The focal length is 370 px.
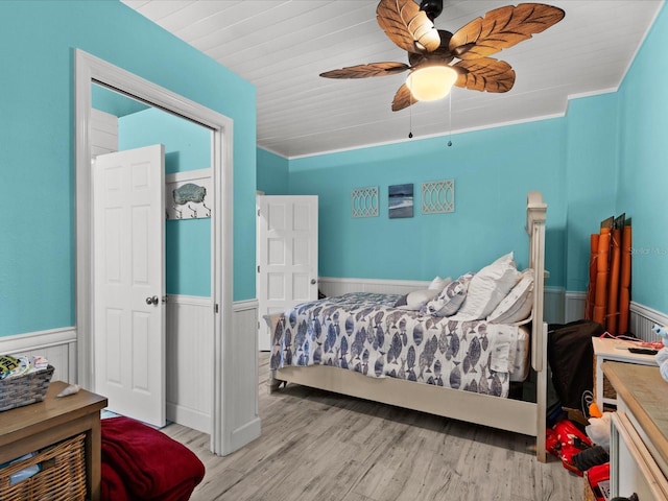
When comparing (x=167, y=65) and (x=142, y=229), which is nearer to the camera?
(x=167, y=65)

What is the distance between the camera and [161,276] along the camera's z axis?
2.67 metres

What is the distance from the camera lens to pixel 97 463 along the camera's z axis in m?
1.02

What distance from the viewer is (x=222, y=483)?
205 cm

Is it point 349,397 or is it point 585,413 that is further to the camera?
point 349,397

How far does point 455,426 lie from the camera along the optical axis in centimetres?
277

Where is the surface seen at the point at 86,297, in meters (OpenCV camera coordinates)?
(-1.04, 0.20, 1.55)

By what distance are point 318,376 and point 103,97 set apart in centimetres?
281

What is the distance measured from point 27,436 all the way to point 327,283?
432cm

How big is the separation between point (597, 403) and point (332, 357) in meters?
1.79

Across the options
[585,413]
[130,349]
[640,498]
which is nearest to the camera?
[640,498]

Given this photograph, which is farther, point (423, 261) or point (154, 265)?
point (423, 261)

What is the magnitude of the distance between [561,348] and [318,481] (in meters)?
1.78

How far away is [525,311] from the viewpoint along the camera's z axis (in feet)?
8.23

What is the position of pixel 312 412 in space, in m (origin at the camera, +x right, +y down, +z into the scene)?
(-0.17, 1.30, 2.98)

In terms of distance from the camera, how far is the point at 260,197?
4738mm

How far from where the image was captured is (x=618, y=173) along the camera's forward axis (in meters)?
3.09

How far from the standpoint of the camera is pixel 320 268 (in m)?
5.20

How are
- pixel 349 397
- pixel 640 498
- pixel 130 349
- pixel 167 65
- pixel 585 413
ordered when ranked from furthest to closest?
pixel 349 397
pixel 130 349
pixel 585 413
pixel 167 65
pixel 640 498

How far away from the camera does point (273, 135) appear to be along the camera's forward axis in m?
4.41

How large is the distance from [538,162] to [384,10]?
2.89m

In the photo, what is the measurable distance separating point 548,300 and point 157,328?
356 centimetres

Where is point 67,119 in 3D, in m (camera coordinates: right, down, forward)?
(-1.08, -0.53, 1.50)
